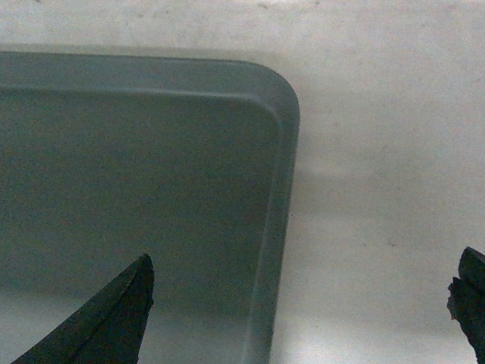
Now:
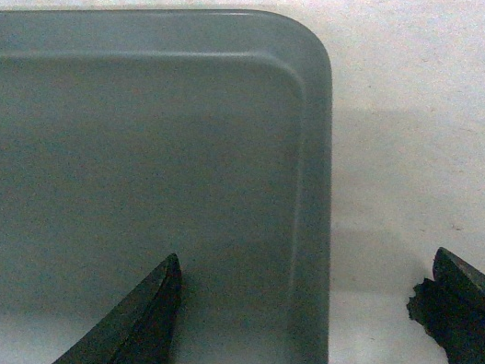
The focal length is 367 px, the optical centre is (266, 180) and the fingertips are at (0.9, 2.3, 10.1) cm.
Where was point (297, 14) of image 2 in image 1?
[281, 61]
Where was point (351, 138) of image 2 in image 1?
[316, 167]
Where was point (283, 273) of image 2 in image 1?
[250, 278]
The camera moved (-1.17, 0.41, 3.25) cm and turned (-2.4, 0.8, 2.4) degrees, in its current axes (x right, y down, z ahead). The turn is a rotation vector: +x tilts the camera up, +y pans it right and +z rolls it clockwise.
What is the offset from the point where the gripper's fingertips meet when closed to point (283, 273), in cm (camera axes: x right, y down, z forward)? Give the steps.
In image 1: (250, 278)
Lens distortion: small
With the camera's turn undone = (250, 278) rotated by (2.4, -0.8, -2.4) degrees = (249, 262)
Parallax in x = 249 − 283 = -34 px
Pixels from centre = 249 − 266 = -17 px
Depth = (focal length × move right − pixels from centre × move ahead) ÷ parallax = (367 × (-1.17) − (-17) × 3.25) ÷ (-34) = (-429.39 − (-55.25)) ÷ (-34) = -374.14 ÷ (-34) = 11.0 cm
Right of the camera = (x − centre x) × depth ÷ focal length = (283 − 266) × 11.0 ÷ 367 = 0.5 cm
Down from the camera = (y − centre y) × depth ÷ focal length = (273 − 180) × 11.0 ÷ 367 = 2.8 cm
From the fingertips = (right, down, depth) − fingertips = (0.5, 2.8, 11.0) − (0.9, 2.3, 10.1) = (-0.4, 0.5, 0.9) cm
Between the fingers? yes
